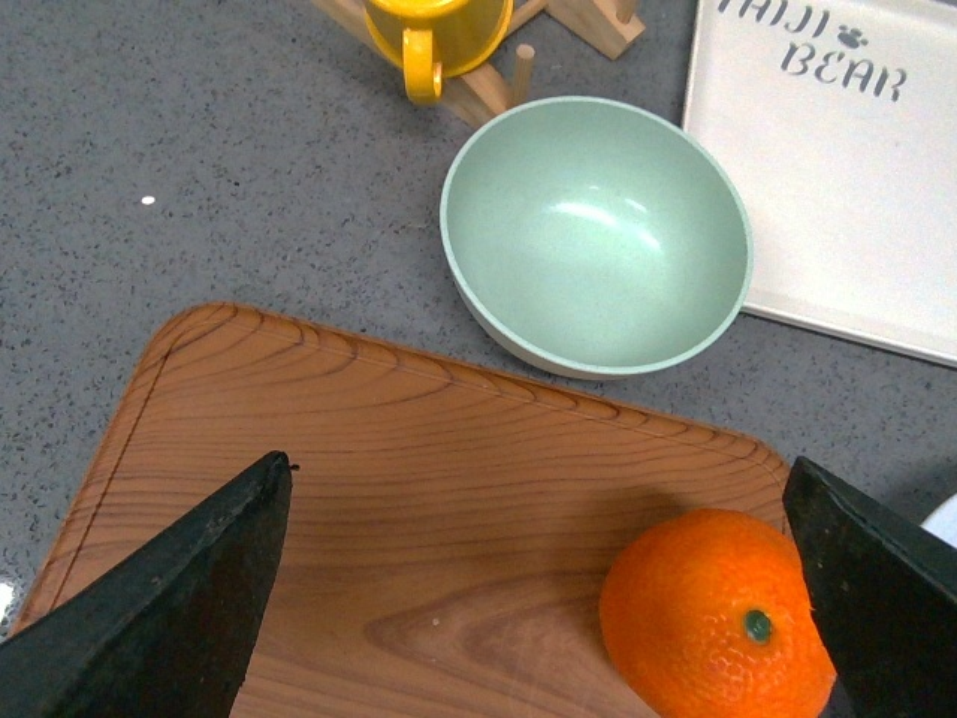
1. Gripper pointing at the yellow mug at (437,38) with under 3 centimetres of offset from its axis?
no
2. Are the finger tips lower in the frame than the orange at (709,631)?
no
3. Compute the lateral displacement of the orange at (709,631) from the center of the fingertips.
right 2.3 inches
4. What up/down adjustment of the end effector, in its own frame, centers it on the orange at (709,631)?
down 3.6 inches
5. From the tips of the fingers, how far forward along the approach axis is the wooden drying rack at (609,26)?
12.8 inches
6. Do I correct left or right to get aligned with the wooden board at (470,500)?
left
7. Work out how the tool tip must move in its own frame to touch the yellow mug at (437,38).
left 1.1 inches, then up 2.4 inches, then forward 8.6 inches
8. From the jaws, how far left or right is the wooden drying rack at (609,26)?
right 2.7 inches
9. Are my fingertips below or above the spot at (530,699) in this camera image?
above
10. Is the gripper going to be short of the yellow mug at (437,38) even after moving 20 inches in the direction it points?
no
